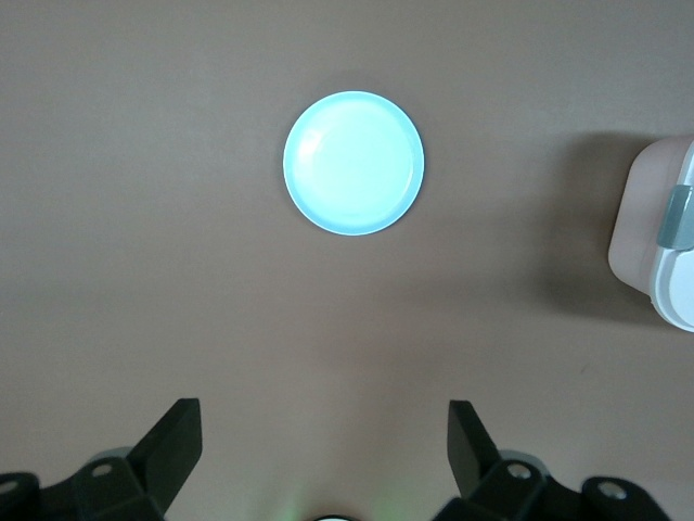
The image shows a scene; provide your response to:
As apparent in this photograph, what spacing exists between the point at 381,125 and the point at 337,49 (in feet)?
0.37

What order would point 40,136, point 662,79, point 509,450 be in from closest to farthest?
point 662,79 → point 40,136 → point 509,450

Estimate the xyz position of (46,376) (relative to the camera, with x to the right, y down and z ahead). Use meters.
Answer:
(-0.477, 0.174, 0.653)

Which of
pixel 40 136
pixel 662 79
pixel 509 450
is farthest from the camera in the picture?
pixel 509 450

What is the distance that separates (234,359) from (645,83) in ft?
2.24

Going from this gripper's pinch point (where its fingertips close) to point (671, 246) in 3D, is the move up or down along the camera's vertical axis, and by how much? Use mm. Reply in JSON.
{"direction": "up", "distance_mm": 81}

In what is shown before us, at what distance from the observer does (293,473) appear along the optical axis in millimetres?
678

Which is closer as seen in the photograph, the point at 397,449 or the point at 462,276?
the point at 462,276

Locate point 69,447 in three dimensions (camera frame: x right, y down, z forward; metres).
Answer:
(-0.458, 0.298, 0.679)

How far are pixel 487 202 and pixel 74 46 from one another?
589 mm

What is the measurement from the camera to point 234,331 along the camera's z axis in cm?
62.8

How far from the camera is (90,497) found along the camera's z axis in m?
0.09

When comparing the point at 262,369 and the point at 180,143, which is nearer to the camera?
the point at 180,143

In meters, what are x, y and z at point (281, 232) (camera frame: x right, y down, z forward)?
(-0.097, -0.046, 0.595)

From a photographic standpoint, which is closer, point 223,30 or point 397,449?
point 223,30

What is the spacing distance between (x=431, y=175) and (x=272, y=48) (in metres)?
0.27

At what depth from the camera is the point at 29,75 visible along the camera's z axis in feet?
1.83

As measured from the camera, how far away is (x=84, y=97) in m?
0.56

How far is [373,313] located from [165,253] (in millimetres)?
314

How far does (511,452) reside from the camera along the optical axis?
65.1 centimetres

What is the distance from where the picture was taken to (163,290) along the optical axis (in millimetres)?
618

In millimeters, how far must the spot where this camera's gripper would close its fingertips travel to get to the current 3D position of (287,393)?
509

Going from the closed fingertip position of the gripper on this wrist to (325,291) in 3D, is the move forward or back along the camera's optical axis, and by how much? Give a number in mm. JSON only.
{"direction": "forward", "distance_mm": 447}

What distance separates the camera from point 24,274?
618 mm

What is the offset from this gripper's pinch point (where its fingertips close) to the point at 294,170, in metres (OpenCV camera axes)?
(-0.065, -0.189, 0.402)

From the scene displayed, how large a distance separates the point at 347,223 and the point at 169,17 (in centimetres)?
35.1

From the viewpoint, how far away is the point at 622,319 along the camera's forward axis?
608 mm
